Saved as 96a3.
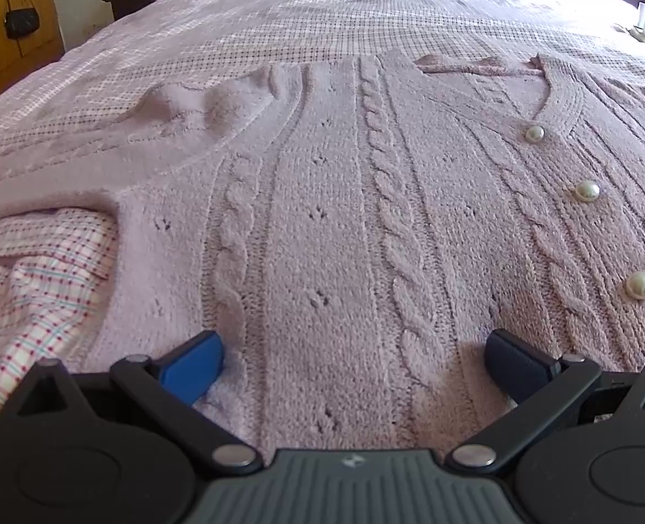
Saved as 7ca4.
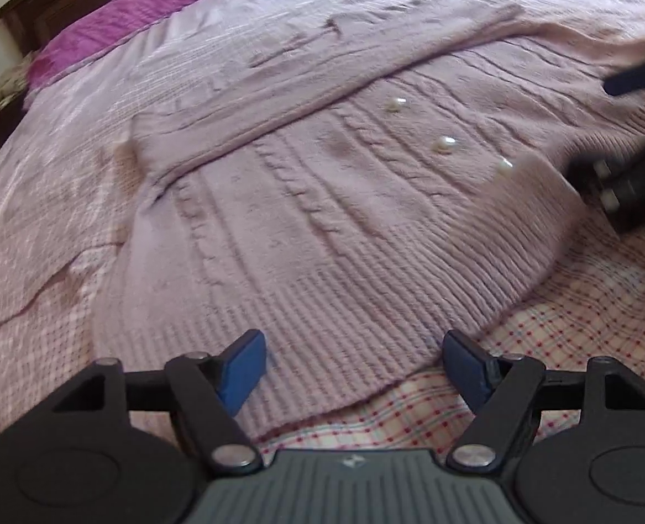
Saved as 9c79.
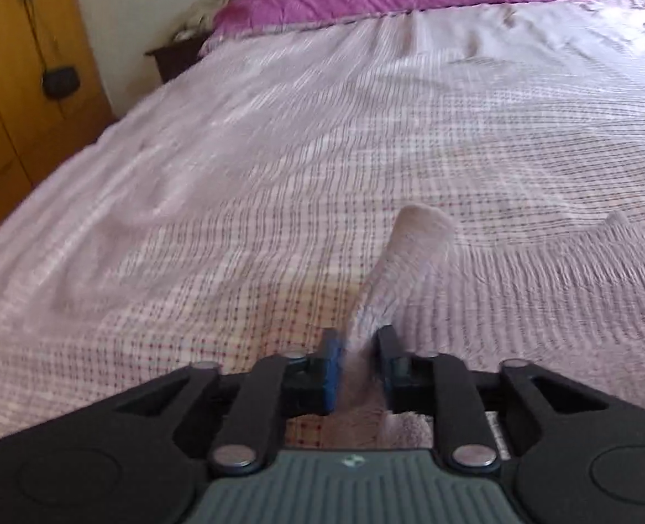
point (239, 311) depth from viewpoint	22.5 centimetres.
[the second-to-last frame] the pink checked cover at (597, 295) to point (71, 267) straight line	35.5 centimetres.
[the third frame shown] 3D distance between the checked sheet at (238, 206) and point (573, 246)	24.1 centimetres.
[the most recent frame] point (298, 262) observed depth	24.7 centimetres.
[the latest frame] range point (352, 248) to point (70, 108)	229.4 centimetres.
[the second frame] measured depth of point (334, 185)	25.7 centimetres.
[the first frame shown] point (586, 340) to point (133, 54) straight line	63.8 centimetres.
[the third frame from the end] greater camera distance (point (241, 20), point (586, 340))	Point (241, 20).
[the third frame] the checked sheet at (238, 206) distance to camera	31.9 centimetres.
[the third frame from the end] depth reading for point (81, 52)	64.3 centimetres.
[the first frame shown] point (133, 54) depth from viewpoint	51.1 centimetres.
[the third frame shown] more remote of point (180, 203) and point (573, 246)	Point (180, 203).
